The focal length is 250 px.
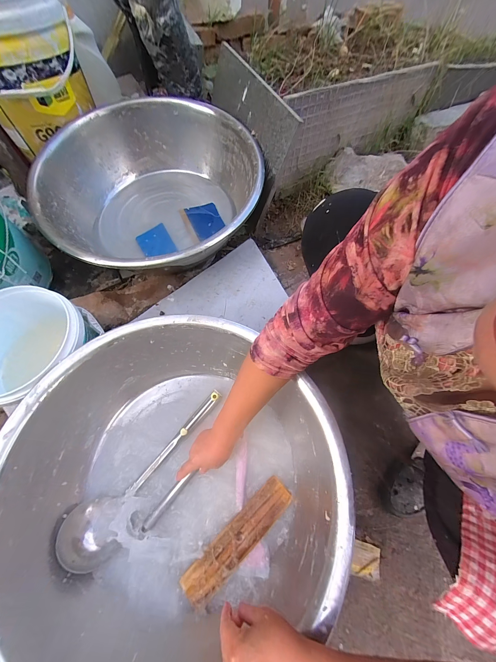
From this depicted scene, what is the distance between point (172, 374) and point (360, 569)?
1.778ft

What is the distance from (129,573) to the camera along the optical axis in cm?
44.7

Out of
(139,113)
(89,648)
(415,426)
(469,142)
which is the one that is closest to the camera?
(469,142)

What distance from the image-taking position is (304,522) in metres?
0.441

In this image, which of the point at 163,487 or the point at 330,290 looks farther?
the point at 163,487

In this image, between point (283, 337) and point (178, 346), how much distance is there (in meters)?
0.304

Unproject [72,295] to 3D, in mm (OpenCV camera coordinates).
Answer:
(-516, -103, 726)

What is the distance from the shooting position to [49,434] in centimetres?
45.2

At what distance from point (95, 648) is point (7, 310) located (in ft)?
1.946

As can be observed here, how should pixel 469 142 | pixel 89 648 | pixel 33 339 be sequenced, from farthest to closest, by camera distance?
pixel 33 339 → pixel 89 648 → pixel 469 142

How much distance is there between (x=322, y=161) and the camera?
79.5 centimetres

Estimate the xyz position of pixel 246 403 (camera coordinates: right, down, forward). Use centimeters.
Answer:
(-0.2, 11.4, 38.8)

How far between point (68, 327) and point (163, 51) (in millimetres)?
924

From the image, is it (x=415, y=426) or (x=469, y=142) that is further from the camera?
(x=415, y=426)

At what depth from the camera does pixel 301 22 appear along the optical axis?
1.075 metres

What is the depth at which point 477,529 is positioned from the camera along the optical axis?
0.221 meters

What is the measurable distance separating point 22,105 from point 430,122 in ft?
4.057

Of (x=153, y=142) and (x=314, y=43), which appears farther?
(x=314, y=43)

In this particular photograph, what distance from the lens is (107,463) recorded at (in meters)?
0.525

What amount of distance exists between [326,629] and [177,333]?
19.16 inches

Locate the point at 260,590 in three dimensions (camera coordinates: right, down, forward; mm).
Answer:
(21, 435, 414)

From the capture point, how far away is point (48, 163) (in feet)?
2.227

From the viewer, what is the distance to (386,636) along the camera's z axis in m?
0.427
